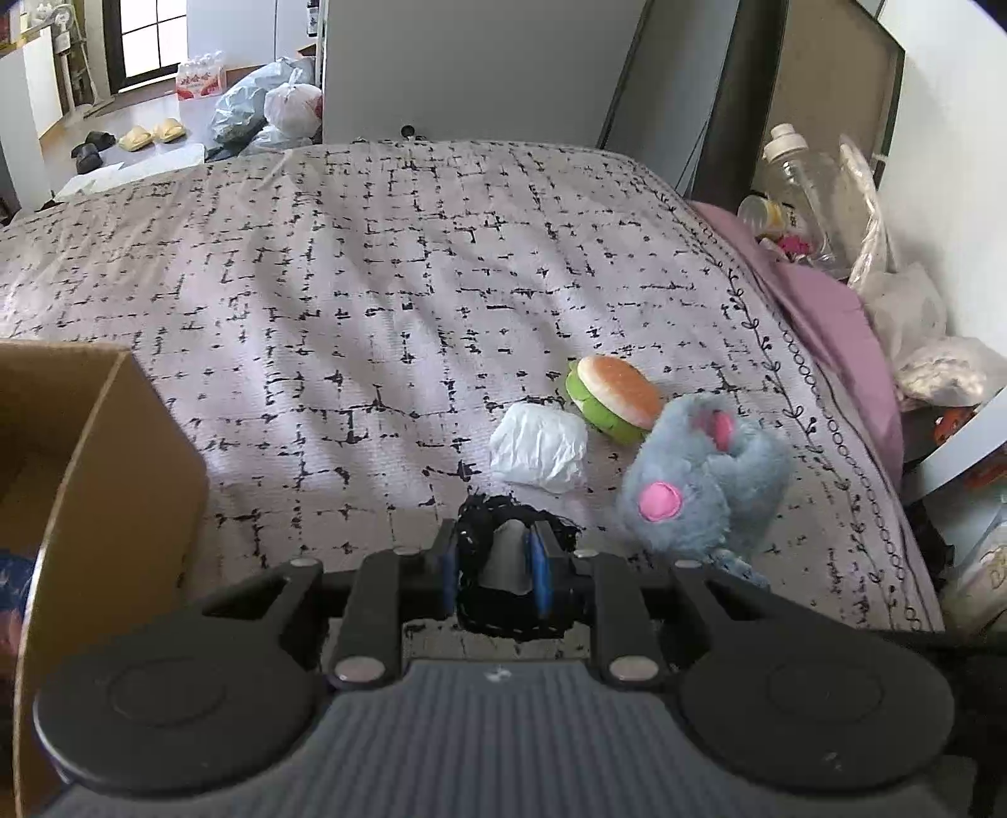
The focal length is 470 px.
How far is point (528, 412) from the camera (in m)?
0.22
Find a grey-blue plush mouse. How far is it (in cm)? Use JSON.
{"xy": [705, 479], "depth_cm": 17.4}
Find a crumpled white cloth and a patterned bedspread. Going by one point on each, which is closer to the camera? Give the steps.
Crumpled white cloth: at (539, 450), depth ~ 21.2 cm
Patterned bedspread: at (353, 284), depth ~ 28.7 cm
Comparison: 21.2 < 28.7
Closer: crumpled white cloth
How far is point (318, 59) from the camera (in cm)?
102.0
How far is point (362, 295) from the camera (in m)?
0.28
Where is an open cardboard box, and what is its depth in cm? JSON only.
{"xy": [95, 479], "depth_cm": 9.9}
